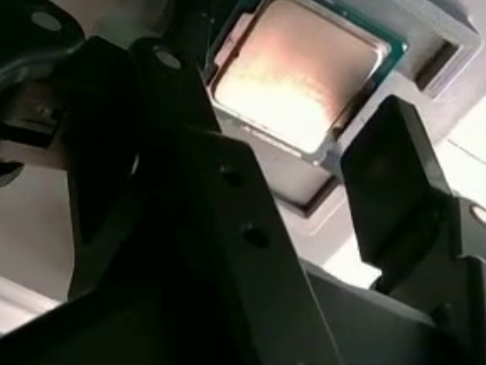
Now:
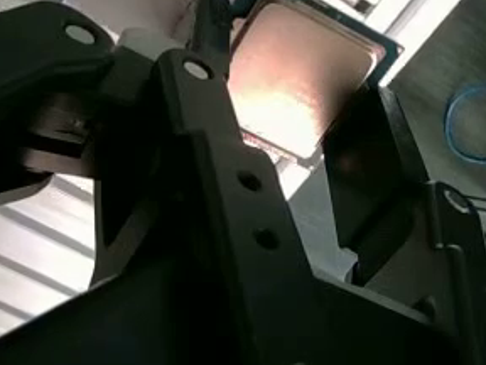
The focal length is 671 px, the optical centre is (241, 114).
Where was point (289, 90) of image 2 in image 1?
moved
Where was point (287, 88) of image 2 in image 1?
moved
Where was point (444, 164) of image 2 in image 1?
hidden
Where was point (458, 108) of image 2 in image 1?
out of view
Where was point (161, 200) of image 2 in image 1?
on the gripper
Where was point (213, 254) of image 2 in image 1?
on the gripper
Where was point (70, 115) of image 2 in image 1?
on the gripper
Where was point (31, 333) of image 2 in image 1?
on the gripper
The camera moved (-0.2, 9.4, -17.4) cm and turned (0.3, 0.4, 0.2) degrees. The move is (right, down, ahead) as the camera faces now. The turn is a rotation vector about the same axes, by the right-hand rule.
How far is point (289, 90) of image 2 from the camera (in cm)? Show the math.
Same point in image 1: it moved, so can't triangulate
Depth by eye ~ 15.2 cm
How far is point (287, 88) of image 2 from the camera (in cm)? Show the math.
Same point in image 1: it moved, so can't triangulate
Depth by eye ~ 15.2 cm
